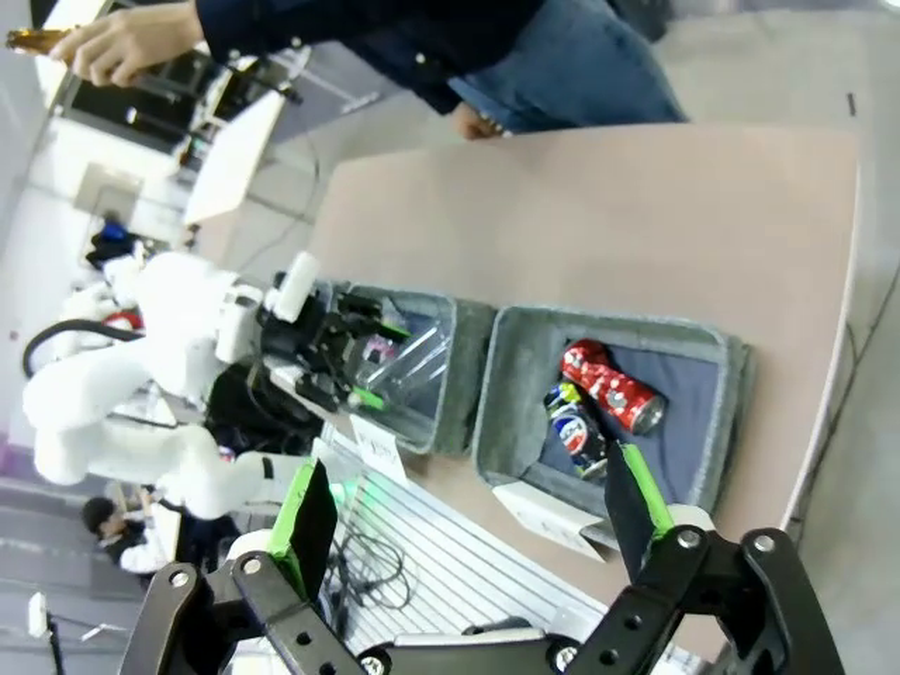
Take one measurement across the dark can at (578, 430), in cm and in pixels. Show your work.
Physical size ≈ 4.4 cm
Opposite edges: (561, 440), (595, 421)
Size in pixels = √((595 - 561)² + (440 - 421)²) = 39 px
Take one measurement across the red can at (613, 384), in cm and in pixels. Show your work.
Physical size ≈ 4.2 cm
Opposite edges: (597, 403), (622, 374)
Size in pixels = √((622 - 597)² + (403 - 374)²) = 38 px
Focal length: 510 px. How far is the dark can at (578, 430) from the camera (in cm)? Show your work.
Distance = focal length · physical size / size in pixels = 510 · 4.4 / 39 = 57.5 cm
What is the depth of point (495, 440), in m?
0.63
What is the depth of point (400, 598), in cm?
95.9
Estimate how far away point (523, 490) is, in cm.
56.8
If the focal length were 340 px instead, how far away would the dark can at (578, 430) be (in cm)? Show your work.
Distance = focal length · physical size / size in pixels = 340 · 4.4 / 39 = 38.4 cm
